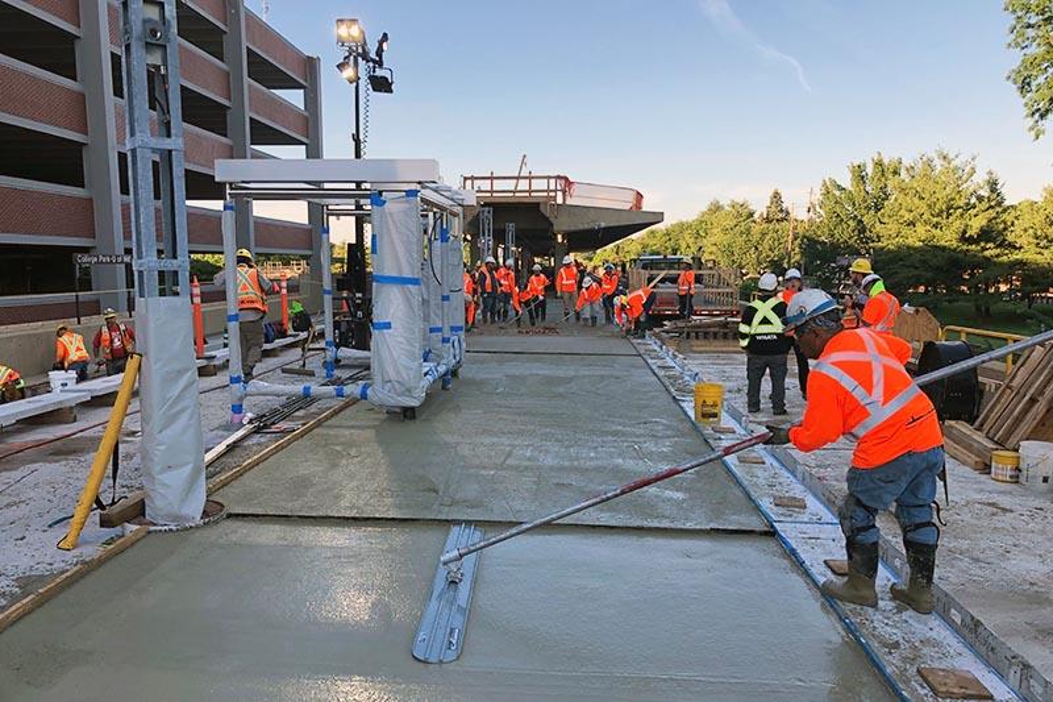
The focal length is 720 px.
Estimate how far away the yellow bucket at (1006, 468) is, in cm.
596.5
